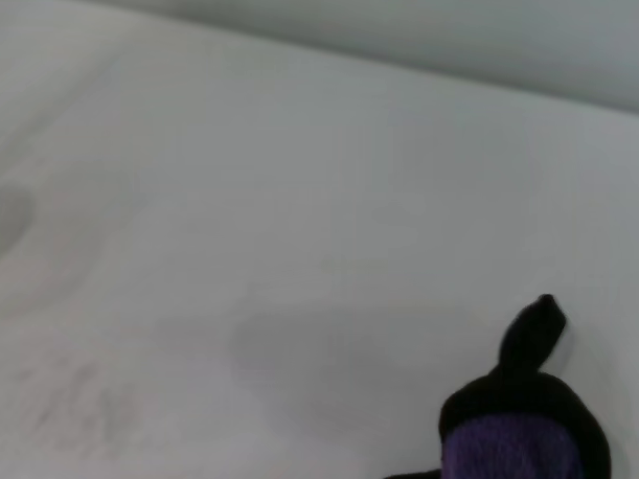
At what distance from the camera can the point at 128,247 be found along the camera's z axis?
0.323m

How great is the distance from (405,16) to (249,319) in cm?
19.1

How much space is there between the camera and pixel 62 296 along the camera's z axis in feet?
1.023

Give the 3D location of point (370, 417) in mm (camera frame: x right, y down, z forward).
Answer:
(20, 70, 248)

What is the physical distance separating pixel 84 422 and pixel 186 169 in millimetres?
144

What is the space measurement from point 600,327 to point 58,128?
1.064 feet

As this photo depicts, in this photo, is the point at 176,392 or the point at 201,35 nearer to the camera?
the point at 176,392

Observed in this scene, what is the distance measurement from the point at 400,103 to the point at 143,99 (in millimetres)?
161

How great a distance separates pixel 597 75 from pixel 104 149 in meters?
0.274

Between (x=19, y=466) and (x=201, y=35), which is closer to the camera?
(x=19, y=466)

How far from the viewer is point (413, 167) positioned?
32.0 centimetres

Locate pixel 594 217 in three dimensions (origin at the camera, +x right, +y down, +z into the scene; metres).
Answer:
(0.123, -0.010, 0.284)

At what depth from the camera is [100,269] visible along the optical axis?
0.318 metres

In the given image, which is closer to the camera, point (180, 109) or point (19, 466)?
point (19, 466)

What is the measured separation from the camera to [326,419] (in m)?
0.250

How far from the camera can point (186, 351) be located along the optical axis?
0.914ft

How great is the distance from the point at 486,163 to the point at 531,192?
1.09 inches

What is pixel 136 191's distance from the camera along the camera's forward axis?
0.347 metres

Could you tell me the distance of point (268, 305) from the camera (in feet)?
0.935

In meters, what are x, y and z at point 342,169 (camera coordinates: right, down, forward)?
(0.012, -0.036, 0.328)

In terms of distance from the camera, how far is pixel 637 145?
30.2cm
